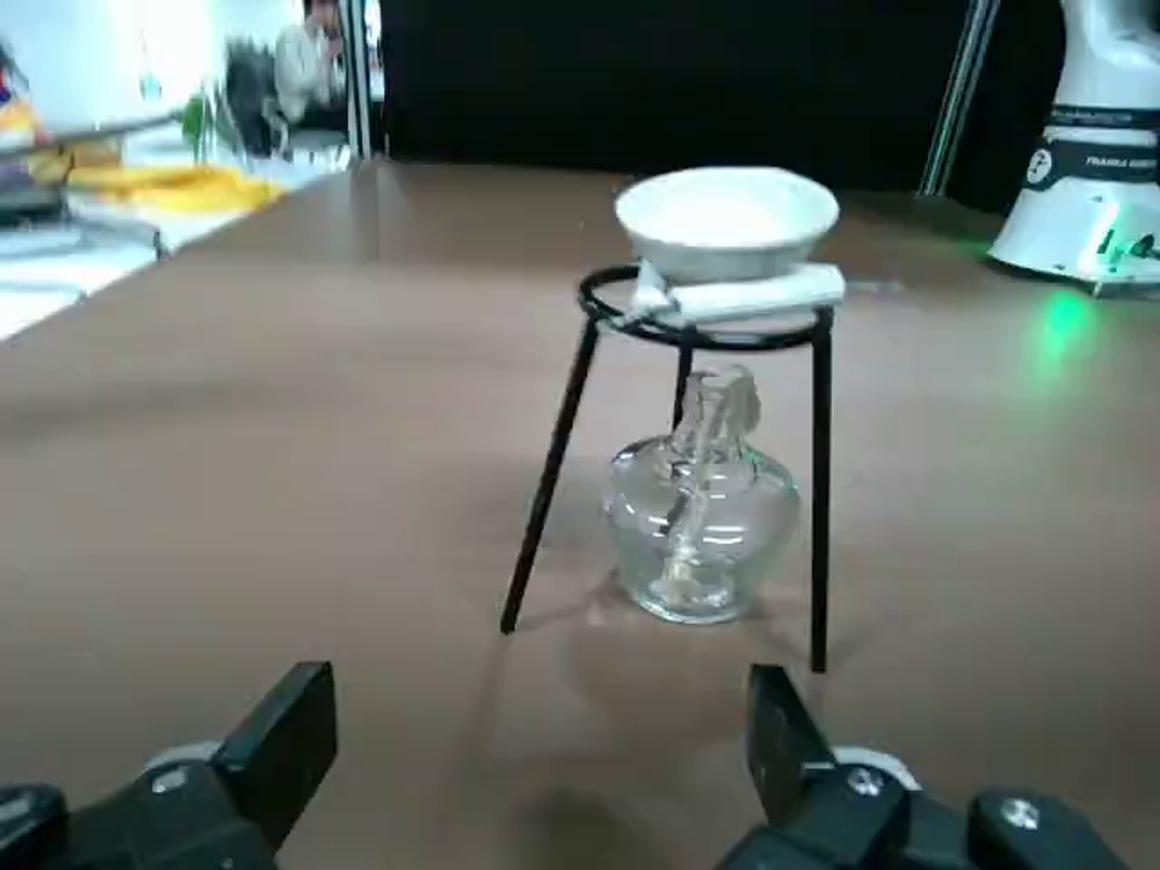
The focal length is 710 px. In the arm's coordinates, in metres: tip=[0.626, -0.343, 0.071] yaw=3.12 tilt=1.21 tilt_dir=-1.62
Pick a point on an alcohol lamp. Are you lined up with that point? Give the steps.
Alcohol lamp: pixel (700, 526)
Where the gripper would land if lowered straight down: (542, 861)
Error right in the picture: about 0.052 m
Error up in the picture: about 0.101 m
Picture right, in the arm's axes = (cos(yaw), sin(yaw)) = (cos(3.12), sin(3.12)) = (-1.000, 0.022)
Picture up, in the arm's axes = (-sin(yaw), cos(yaw)) = (-0.022, -1.000)
Move = error right * picture right + error up * picture up = 0.052 * (-1.000, 0.022) + 0.101 * (-0.022, -1.000) = (-0.054, -0.100) m
New position = tip + move = (0.626, -0.343) + (-0.054, -0.100) = (0.572, -0.443) m
Distance to move = sqrt((-0.054)^2 + (-0.100)^2) = 0.114 m
Lined up (within 0.02 m)? 0.114 >= 0.02, so no
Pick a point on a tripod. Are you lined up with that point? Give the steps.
Tripod: pixel (821, 490)
Where the gripper would land if lowered straight down: (542, 861)
Error right in the picture: about 0.093 m
Error up in the picture: about 0.099 m
Picture right, in the arm's axes = (cos(yaw), sin(yaw)) = (cos(3.12), sin(3.12)) = (-1.000, 0.022)
Picture up, in the arm's axes = (-sin(yaw), cos(yaw)) = (-0.022, -1.000)
Move = error right * picture right + error up * picture up = 0.093 * (-1.000, 0.022) + 0.099 * (-0.022, -1.000) = (-0.095, -0.097) m
New position = tip + move = (0.626, -0.343) + (-0.095, -0.097) = (0.531, -0.440) m
Distance to move = sqrt((-0.095)^2 + (-0.097)^2) = 0.136 m
Lined up (within 0.02 m)? 0.136 >= 0.02, so no
